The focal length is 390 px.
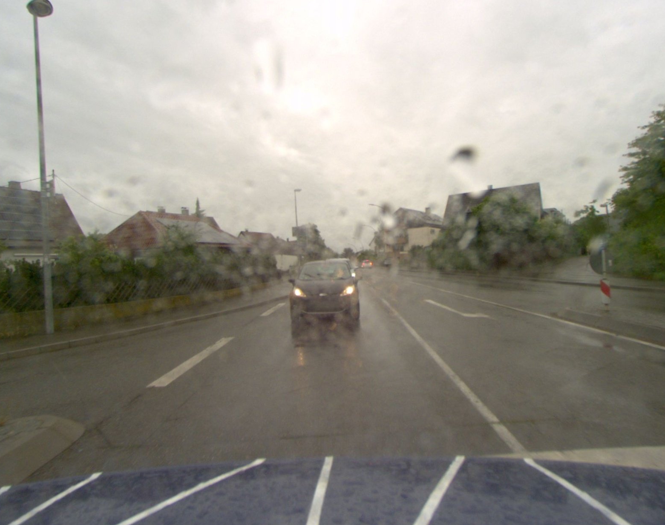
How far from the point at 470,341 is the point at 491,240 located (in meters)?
22.3

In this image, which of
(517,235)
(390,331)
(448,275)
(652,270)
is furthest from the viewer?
(448,275)

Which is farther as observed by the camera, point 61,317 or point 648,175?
point 648,175

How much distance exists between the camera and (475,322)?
358 inches

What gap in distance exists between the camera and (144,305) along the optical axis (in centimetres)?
1163

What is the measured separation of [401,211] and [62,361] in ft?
239

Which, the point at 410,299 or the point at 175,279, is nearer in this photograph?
the point at 175,279

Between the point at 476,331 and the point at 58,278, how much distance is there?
34.2 feet

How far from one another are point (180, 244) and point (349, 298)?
476 inches

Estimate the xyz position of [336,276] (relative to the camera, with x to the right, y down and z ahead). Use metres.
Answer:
(0.12, 0.41, 11.11)

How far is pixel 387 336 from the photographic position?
7.85 metres

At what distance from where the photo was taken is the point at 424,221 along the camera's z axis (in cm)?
7394

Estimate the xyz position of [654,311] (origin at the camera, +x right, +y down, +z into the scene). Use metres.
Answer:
(8.07, 1.24, 9.76)

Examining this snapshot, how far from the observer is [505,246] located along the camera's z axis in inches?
1072

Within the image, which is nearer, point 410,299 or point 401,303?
point 401,303

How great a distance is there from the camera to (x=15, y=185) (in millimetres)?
30718

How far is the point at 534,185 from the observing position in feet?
144

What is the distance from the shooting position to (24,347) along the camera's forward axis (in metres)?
8.56

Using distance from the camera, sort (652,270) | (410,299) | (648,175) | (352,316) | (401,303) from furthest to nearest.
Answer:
1. (648,175)
2. (652,270)
3. (410,299)
4. (401,303)
5. (352,316)

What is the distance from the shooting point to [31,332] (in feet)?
30.5

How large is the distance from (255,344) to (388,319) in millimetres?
3720

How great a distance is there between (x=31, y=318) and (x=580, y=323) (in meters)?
12.5

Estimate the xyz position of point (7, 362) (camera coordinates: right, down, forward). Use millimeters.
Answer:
(-6260, 1933, 7417)
